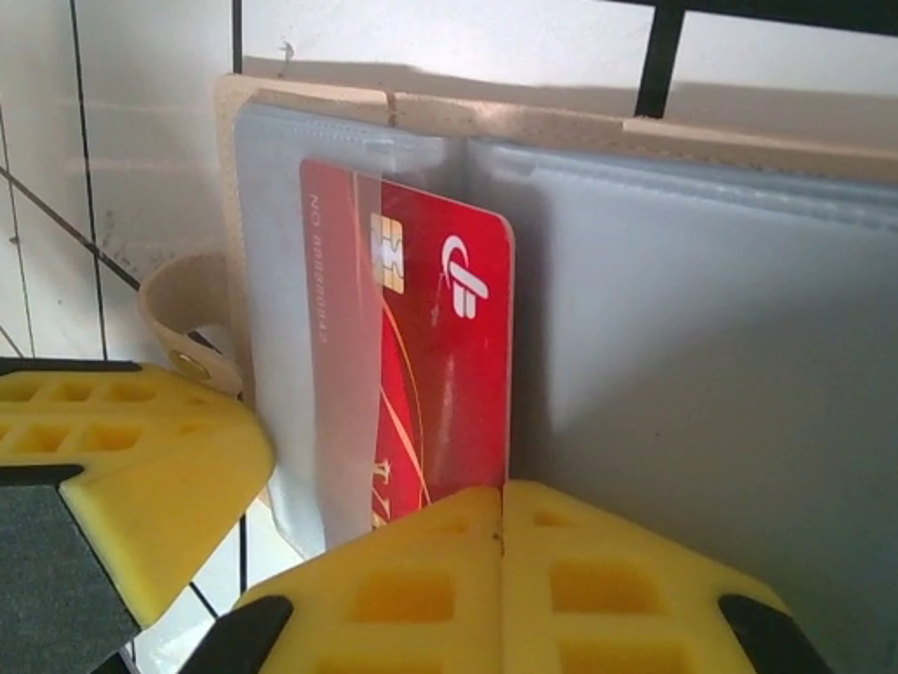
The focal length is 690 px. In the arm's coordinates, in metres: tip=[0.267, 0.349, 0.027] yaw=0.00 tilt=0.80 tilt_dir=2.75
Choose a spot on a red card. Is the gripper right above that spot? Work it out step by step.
Red card: at (437, 349)
Going straight down, the gripper lands at: (568, 482)
Error right in the image ≈ -0.012 m
Error up in the image ≈ 0.022 m
Image right, in the arm's axes = (cos(yaw), sin(yaw)) = (cos(0.00), sin(0.00)) = (1.000, 0.000)
Image up, in the arm's axes = (-sin(yaw), cos(yaw)) = (0.000, 1.000)
Move = error right × image right + error up × image up = -0.012 × (1.000, 0.000) + 0.022 × (0.000, 1.000) = (-0.012, 0.022) m
New position = tip + move = (0.267, 0.349) + (-0.012, 0.022) = (0.255, 0.371) m
Distance to move = √((-0.012)² + 0.022²) = 0.025 m
Lined up (within 0.02 m)? 0.025 ≥ 0.02, so no
